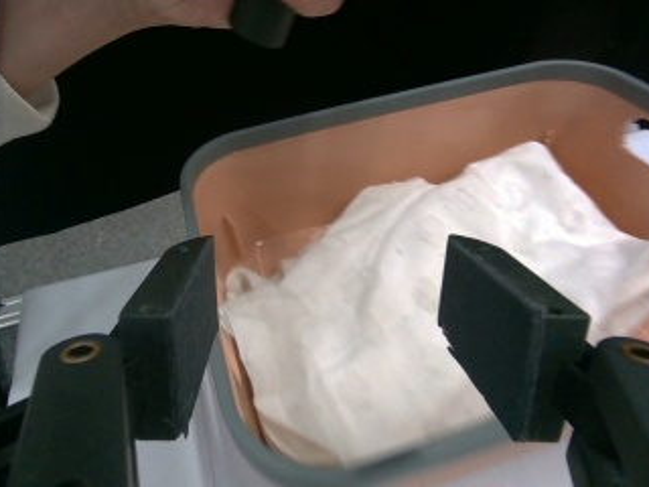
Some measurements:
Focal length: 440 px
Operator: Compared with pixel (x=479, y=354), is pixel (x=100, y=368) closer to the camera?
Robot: yes
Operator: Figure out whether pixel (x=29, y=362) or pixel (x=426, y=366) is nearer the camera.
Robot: That's pixel (x=426, y=366).
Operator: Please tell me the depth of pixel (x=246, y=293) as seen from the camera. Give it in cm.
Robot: It's 22.9 centimetres away.
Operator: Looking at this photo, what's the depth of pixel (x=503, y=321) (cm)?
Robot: Somewhere near 8.3 centimetres.
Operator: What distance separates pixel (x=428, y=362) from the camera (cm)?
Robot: Somewhere near 21.3 centimetres.
